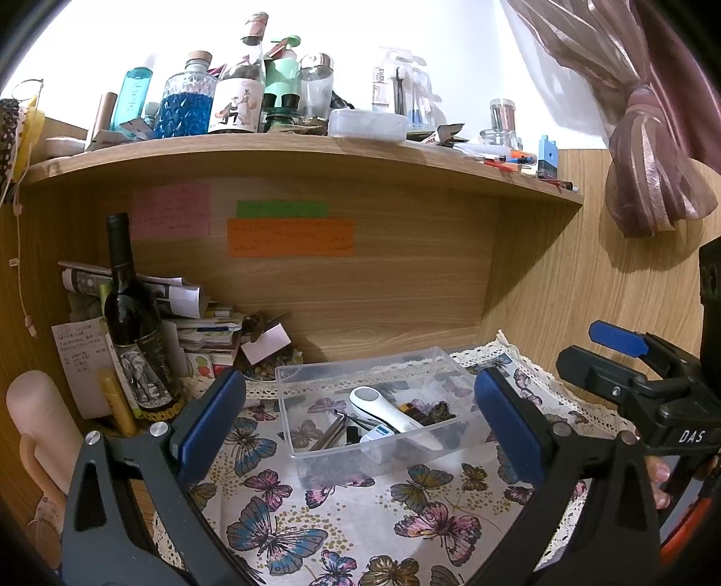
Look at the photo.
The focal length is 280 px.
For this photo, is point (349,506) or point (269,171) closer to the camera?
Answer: Point (349,506) is closest.
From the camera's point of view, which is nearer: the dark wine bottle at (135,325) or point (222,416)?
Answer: Point (222,416).
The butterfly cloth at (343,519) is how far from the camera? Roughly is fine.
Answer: I'd say 21 cm.
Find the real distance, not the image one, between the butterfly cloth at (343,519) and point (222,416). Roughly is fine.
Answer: ~23 cm
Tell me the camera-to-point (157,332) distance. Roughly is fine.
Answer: Its depth is about 24 cm.
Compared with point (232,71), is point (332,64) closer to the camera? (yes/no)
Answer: No.
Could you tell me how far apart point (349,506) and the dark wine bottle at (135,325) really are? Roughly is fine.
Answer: ~29 cm
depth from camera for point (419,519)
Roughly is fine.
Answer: Point (419,519) sits about 21 cm away.
